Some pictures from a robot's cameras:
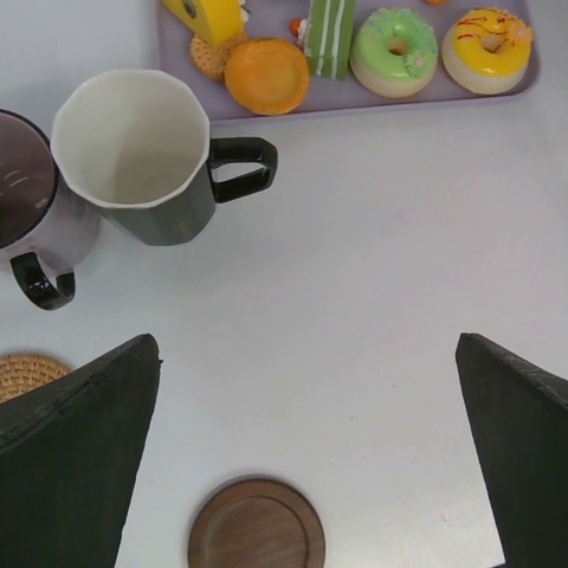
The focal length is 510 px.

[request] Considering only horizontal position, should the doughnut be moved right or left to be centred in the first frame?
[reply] Left.
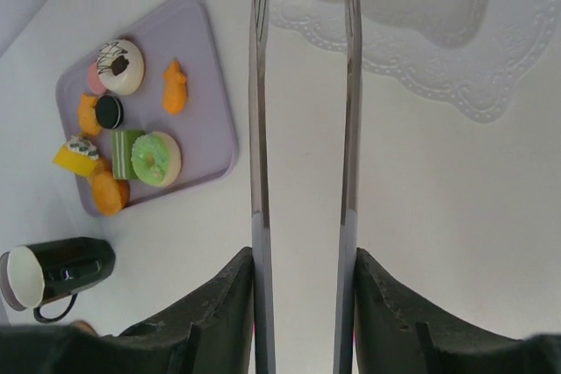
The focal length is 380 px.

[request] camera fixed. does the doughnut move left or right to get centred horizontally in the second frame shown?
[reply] Right.
